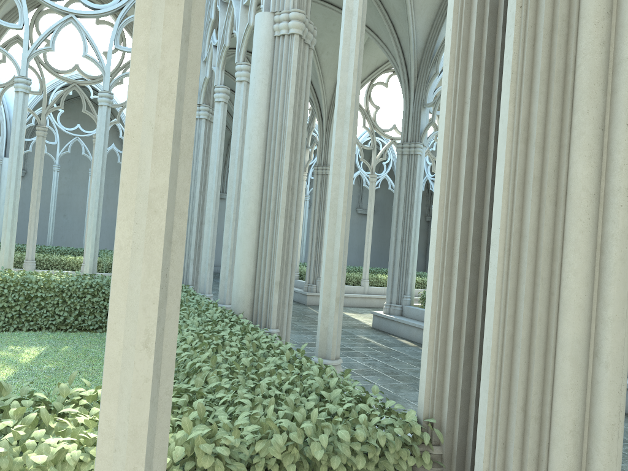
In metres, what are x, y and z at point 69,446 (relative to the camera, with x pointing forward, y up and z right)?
(1.90, -0.74, -0.85)

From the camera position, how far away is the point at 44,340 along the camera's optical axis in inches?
298

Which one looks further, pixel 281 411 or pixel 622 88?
pixel 281 411

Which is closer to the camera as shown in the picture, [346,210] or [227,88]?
[346,210]

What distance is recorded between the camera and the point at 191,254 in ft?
32.0

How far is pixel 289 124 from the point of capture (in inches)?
218

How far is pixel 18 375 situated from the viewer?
5.67 m

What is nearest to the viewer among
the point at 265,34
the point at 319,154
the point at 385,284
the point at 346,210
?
the point at 346,210

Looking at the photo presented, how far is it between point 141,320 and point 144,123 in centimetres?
57

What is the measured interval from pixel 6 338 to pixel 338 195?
5.69 meters

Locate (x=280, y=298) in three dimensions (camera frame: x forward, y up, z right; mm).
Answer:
(5604, -648, -344)

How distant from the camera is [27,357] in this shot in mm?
6476

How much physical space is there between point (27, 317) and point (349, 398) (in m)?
7.01

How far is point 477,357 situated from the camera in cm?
244

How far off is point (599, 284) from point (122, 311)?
1691 mm

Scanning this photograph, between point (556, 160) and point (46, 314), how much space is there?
311 inches

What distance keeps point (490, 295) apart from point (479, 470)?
2.25 ft

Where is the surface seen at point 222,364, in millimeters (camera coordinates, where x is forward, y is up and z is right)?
(3319, -788, -560)

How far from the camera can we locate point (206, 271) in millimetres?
8458

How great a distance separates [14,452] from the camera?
188 cm

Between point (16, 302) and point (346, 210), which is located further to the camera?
point (16, 302)

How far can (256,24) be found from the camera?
5.72 metres

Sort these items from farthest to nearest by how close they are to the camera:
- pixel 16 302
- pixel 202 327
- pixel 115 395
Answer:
pixel 16 302 > pixel 202 327 > pixel 115 395
